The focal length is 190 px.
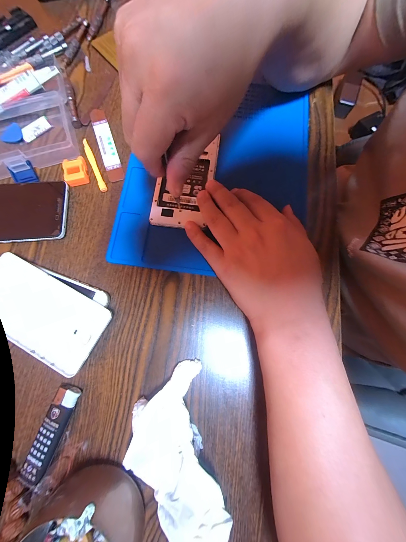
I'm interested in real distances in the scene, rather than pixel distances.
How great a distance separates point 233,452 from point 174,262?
7.78 inches

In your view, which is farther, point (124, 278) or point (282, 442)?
point (124, 278)

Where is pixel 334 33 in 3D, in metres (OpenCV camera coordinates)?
(0.132, -0.238, 0.193)

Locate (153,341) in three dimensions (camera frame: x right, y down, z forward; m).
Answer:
(-0.053, 0.076, 0.207)

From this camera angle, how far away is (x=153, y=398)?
0.594 feet

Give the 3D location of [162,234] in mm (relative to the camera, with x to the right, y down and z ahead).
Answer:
(-49, -43, 230)

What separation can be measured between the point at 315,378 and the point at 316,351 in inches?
0.75

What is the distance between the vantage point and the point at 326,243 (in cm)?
22.8

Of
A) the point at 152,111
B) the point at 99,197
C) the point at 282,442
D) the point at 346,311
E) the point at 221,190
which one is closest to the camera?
the point at 152,111

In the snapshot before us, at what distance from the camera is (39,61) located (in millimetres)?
286

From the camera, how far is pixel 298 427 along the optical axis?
0.461 feet

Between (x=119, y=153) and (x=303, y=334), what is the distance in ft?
0.990

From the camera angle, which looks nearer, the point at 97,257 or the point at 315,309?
the point at 315,309

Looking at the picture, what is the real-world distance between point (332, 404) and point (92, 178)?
33.8 centimetres

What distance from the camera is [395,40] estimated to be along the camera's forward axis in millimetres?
205

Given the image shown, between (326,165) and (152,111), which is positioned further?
(326,165)

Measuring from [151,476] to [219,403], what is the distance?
8.5 centimetres

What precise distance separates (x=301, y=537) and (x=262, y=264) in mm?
185

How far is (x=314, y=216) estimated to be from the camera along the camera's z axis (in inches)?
9.31

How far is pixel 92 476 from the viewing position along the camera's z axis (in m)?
0.170

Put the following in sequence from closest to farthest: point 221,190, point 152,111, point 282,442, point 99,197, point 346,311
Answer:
point 152,111 → point 282,442 → point 221,190 → point 99,197 → point 346,311

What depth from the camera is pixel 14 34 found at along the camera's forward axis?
0.298 m

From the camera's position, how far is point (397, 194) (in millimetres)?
229
